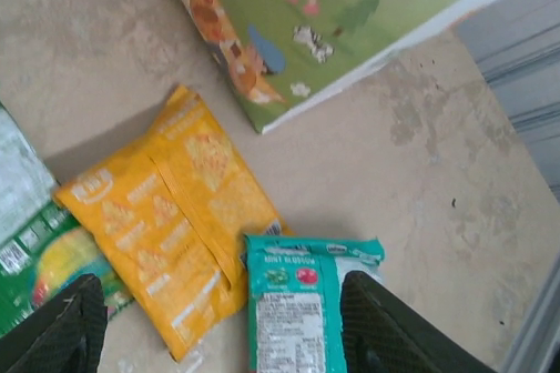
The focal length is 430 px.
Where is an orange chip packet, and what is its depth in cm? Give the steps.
Position in the image: (168, 207)
Opposite edges: (127, 146), (243, 304)
Span in the image = sqrt((243 - 127)^2 + (304 - 146)^2) = 196 px
Physical span: about 13.6 cm
Distance = focal length * physical span / span in the image = 430 * 13.6 / 196 = 29.8 cm
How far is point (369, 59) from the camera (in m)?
0.24
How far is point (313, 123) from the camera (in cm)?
39.2
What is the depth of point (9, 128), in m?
0.24
